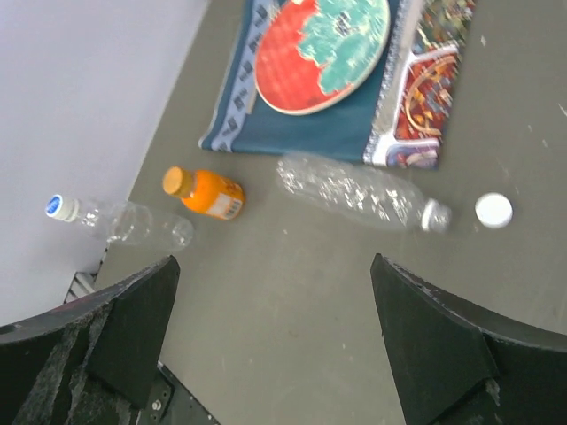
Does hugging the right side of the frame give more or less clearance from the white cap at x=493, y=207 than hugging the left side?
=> Less
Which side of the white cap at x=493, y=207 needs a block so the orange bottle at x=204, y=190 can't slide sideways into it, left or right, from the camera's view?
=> Left
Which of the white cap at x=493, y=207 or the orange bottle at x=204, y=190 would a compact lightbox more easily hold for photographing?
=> The white cap
